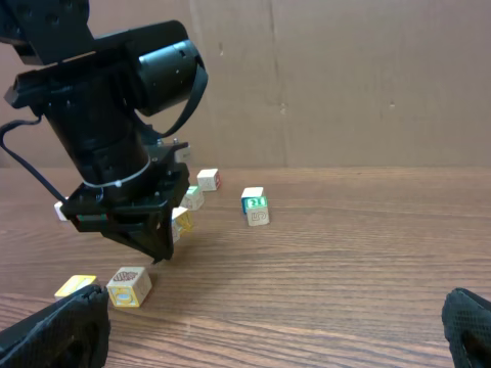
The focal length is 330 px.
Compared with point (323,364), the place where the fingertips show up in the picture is higher.
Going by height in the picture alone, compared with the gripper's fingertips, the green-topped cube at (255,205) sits higher.
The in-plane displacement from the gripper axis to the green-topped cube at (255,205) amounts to 4.5 centimetres to the left and 15.4 centimetres down.
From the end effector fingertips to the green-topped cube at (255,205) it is 37.8 centimetres.
